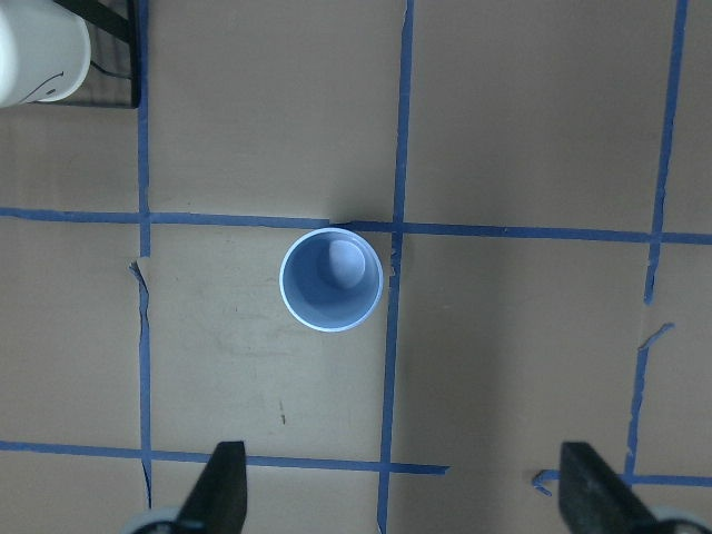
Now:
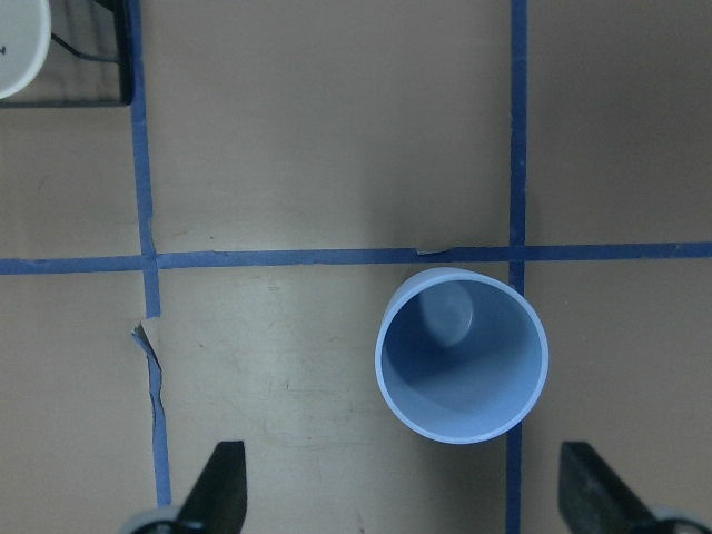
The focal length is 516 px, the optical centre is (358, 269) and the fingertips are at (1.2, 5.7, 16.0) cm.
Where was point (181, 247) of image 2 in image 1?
[167, 209]
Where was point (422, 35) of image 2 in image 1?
[340, 72]
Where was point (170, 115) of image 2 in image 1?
[165, 117]
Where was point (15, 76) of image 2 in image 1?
[67, 90]
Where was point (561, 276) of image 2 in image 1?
[427, 245]
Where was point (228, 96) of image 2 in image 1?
[205, 106]
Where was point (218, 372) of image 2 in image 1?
[188, 298]
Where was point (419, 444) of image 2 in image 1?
[325, 356]
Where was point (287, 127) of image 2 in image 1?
[245, 130]
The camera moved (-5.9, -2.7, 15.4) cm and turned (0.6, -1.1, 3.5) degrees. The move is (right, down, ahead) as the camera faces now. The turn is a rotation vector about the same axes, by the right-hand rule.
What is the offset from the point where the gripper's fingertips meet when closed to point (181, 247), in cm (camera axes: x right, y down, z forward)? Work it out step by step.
In image 1: (167, 209)
Lens distortion: small
With the camera's turn undone = (167, 209) rotated by (-0.6, 1.1, -3.5) degrees = (175, 226)
Shift in y = 226 - 247 = -21 px
Pixels from centre = 226 - 269 = -43 px
Depth = (focal length * move down - pixels from centre * move ahead) / shift = (516 * (-2.7) - (-43) * 15.4) / (-21) = (-1393.2 - (-662.2)) / (-21) = -731 / (-21) = 34.8 cm
Right of the camera = (x - centre x) * depth / focal length = (181 - 358) * 34.8 / 516 = -11.9 cm
Down from the camera = (y - centre y) * depth / focal length = (247 - 269) * 34.8 / 516 = -1.5 cm
From the fingertips = (right, down, depth) - fingertips = (-11.9, -1.5, 34.8) - (1.2, 5.7, 16.0) = (-13.1, -7.2, 18.8) cm
Would closing now pinch that exact spot? no
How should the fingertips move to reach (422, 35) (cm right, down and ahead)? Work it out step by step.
In image 1: (340, 72)
Lens distortion: small
With the camera's turn undone = (340, 72) rotated by (-0.6, 1.1, -3.5) degrees = (338, 79)
Shift in x = 338 - 422 = -84 px
Pixels from centre = 338 - 358 = -20 px
Depth = (focal length * move right - pixels from centre * move ahead) / shift = (516 * (-5.9) - (-20) * 15.4) / (-84) = (-3044.4 - (-308)) / (-84) = -2736.4 / (-84) = 32.6 cm
Right of the camera = (x - centre x) * depth / focal length = (422 - 358) * 32.6 / 516 = 4.0 cm
Down from the camera = (y - centre y) * depth / focal length = (35 - 269) * 32.6 / 516 = -14.8 cm
From the fingertips = (right, down, depth) - fingertips = (4.0, -14.8, 32.6) - (1.2, 5.7, 16.0) = (2.8, -20.5, 16.6) cm
Would closing now pinch that exact spot? no
